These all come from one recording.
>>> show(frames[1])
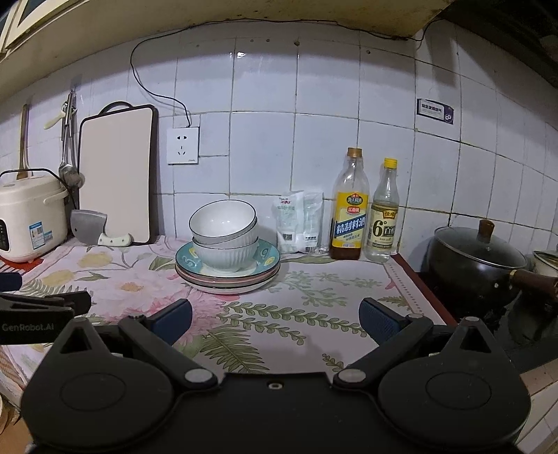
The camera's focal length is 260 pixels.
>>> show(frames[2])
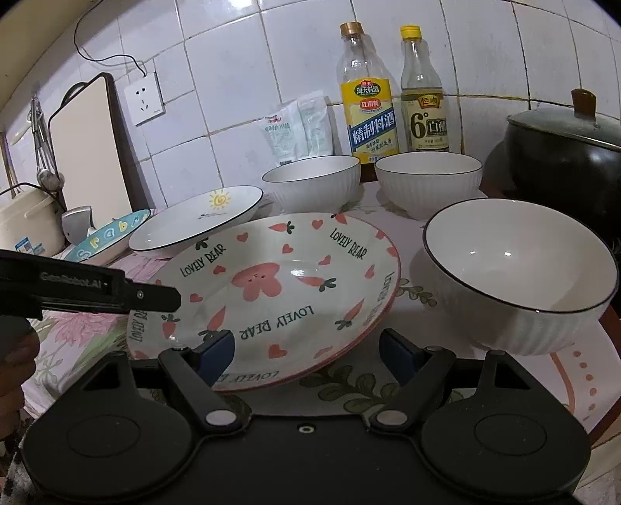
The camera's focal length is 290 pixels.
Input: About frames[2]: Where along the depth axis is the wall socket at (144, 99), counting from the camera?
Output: about 43.7 cm
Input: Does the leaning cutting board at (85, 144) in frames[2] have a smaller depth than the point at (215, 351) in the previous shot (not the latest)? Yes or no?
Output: no
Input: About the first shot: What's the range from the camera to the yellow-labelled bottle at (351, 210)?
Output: about 56.0 cm
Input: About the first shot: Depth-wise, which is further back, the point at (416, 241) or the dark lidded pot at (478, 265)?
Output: the point at (416, 241)
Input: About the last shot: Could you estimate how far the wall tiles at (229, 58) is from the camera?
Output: about 39.3 cm
